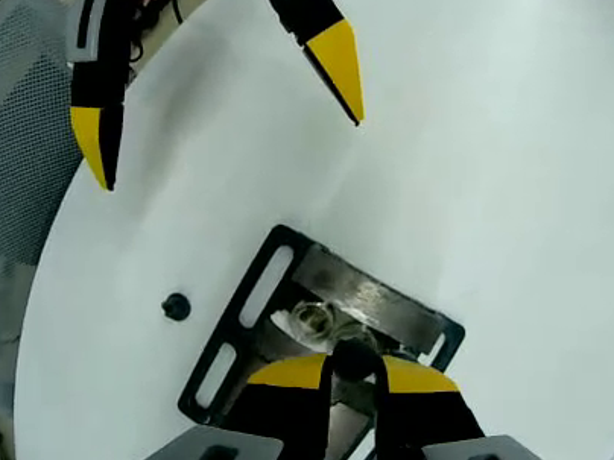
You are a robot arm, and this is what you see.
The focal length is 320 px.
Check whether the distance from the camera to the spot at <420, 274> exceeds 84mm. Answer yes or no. Yes.
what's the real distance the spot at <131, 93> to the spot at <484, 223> 289mm.
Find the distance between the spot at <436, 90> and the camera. 199mm.
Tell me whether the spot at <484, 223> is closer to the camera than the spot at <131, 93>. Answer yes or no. Yes.
